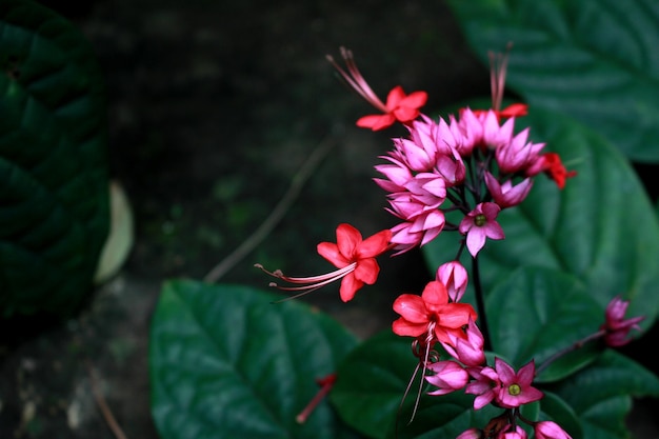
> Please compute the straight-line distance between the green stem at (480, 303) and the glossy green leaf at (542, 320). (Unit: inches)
2.8 in
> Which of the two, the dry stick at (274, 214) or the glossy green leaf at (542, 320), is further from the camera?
the dry stick
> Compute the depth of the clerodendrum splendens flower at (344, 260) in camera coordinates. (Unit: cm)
44.1 cm
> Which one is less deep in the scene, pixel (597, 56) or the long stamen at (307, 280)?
the long stamen at (307, 280)
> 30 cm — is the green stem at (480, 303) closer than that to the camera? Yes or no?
no
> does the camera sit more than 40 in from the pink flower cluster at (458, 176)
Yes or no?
no
